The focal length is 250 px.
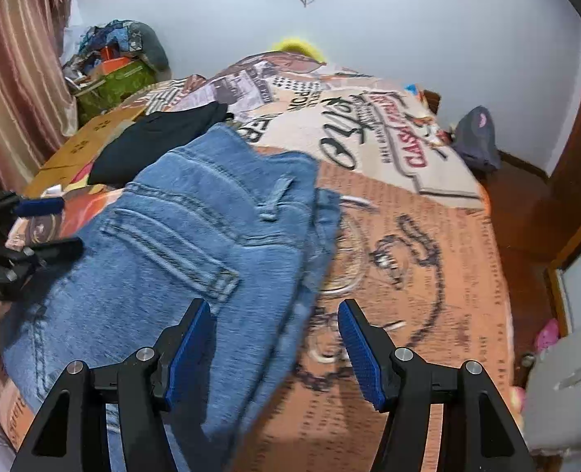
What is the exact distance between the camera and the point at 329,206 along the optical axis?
22.3 centimetres

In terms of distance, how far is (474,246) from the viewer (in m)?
0.270

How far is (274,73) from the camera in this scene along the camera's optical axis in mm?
594

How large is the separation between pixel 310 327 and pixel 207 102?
0.613 meters

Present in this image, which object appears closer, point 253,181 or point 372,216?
point 253,181

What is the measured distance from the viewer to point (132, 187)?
16.8cm

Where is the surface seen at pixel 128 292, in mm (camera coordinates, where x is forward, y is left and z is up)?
(121, 92, -32)

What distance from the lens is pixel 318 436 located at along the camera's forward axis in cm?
12.0

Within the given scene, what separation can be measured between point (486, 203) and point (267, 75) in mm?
602

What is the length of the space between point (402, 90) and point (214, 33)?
4.383 feet

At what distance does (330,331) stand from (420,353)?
0.308 ft

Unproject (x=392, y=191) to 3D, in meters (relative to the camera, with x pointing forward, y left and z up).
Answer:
(0.319, -0.137, 0.060)

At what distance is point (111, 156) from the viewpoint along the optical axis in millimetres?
369

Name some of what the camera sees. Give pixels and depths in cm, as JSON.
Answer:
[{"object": "jeans", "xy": [181, 265], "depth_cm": 13.6}]

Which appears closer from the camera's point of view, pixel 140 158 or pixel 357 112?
pixel 140 158

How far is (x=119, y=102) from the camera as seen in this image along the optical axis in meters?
1.169

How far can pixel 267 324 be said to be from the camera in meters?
0.122

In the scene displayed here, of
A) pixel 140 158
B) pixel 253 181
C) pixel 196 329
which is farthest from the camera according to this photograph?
pixel 140 158
